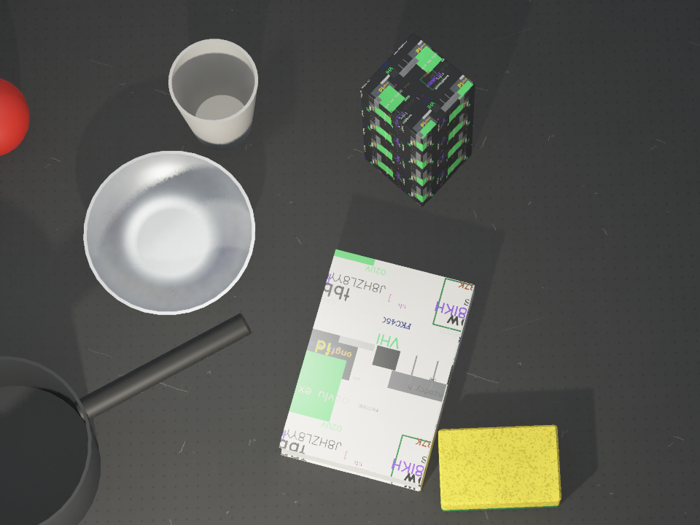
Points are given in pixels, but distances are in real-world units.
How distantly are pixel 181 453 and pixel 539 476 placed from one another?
337mm

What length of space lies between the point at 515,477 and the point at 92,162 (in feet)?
1.696

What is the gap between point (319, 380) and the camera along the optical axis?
8.180ft

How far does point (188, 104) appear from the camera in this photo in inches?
101.19

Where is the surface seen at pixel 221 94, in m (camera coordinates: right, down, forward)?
(-0.126, -0.164, 2.606)

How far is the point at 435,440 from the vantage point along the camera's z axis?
2.508 meters

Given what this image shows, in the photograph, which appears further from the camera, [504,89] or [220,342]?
[504,89]

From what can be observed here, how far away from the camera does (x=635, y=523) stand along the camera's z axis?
97.63 inches

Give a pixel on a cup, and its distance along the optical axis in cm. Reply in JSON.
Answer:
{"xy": [215, 92], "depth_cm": 260.1}

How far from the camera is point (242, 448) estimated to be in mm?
2510

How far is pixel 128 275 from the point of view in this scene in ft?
8.373

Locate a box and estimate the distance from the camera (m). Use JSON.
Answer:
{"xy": [418, 119], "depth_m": 2.389}

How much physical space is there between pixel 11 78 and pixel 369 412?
495 mm

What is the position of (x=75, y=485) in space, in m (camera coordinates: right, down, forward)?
(-0.257, 0.209, 2.500)

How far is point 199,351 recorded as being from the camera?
241.9 cm

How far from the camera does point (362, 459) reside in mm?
2471

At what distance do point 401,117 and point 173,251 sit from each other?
0.302m
